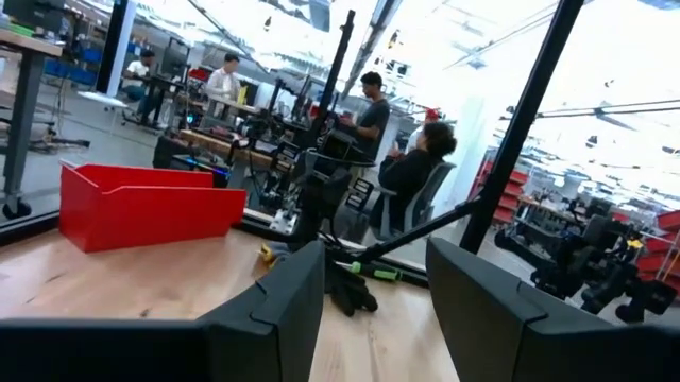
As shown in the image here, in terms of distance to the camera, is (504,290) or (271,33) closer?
(504,290)

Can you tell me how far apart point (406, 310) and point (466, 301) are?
23.09 inches

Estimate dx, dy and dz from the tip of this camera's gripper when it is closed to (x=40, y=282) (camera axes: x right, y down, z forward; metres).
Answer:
(-0.356, 0.083, 0.281)

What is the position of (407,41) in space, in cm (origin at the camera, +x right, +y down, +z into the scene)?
(97.0, -226.0, 508.9)

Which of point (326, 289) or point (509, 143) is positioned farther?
point (509, 143)

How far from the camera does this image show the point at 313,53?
16.739 feet

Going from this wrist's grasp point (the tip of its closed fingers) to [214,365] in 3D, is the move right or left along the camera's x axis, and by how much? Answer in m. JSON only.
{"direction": "left", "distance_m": 0.024}

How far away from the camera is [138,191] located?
19.91 inches

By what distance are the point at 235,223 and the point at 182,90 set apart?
15.965 feet

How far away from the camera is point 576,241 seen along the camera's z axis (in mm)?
823

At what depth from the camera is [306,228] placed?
70.5cm

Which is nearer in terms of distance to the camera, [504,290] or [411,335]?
[504,290]

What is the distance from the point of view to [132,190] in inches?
19.53

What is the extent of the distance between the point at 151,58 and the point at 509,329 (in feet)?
19.501

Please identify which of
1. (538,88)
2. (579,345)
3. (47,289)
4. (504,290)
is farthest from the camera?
(538,88)

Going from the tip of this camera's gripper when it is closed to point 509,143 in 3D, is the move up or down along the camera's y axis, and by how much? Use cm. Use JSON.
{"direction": "up", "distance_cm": 12.9}

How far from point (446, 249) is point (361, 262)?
0.669 m

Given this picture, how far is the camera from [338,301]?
1.847ft

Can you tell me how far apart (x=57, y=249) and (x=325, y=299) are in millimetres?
387

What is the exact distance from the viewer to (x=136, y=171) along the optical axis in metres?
0.594

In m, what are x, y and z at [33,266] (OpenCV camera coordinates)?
(-0.375, 0.089, 0.413)

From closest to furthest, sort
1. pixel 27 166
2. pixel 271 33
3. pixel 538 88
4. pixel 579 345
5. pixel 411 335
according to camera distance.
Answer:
pixel 579 345 < pixel 411 335 < pixel 538 88 < pixel 27 166 < pixel 271 33

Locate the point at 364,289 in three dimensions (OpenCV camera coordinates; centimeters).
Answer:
(3.8, 16.0, 57.6)

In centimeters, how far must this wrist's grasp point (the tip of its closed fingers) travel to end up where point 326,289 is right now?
48.4

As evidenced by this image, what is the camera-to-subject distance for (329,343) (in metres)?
0.455

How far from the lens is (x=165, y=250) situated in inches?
21.75

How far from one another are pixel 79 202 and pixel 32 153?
3473 millimetres
